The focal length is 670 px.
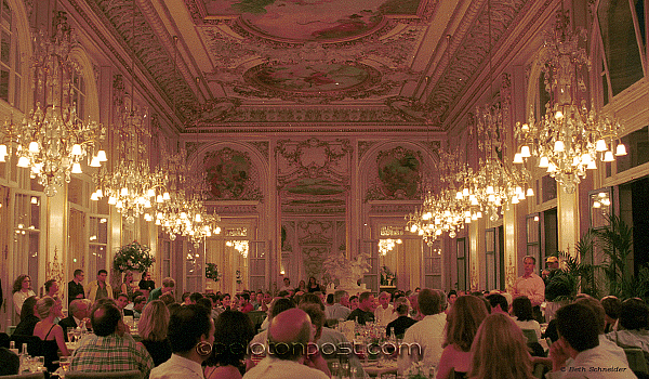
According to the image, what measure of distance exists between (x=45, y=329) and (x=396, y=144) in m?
16.3

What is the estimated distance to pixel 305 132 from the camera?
862 inches

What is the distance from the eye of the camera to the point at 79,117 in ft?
43.4

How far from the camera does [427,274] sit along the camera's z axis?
21391mm

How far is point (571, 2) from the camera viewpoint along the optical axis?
35.8ft

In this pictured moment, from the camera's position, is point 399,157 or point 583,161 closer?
point 583,161

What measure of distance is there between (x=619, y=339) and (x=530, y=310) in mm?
1259

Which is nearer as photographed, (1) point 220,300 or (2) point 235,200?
(1) point 220,300

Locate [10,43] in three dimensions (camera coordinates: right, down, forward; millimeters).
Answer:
(-4752, -2200, 10133)

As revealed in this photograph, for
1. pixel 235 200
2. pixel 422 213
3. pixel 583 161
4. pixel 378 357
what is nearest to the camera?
pixel 378 357

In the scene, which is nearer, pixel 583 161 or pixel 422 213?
pixel 583 161

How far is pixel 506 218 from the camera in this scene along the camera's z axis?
48.8 feet

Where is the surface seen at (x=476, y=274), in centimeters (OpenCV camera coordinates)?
(394, 220, 1736)

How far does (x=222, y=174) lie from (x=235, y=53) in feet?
19.9

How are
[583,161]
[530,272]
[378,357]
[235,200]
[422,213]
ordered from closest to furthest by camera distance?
1. [378,357]
2. [583,161]
3. [530,272]
4. [422,213]
5. [235,200]

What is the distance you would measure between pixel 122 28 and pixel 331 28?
4.55 m

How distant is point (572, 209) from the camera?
37.2 ft

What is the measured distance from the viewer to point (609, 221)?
377 inches

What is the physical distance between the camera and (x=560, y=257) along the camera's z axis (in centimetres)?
1142

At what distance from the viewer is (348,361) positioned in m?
4.75

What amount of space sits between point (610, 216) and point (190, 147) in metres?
15.2

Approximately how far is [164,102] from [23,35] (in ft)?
27.6

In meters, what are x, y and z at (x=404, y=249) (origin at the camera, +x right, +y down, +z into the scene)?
(3.29, 2.48, 27.72)
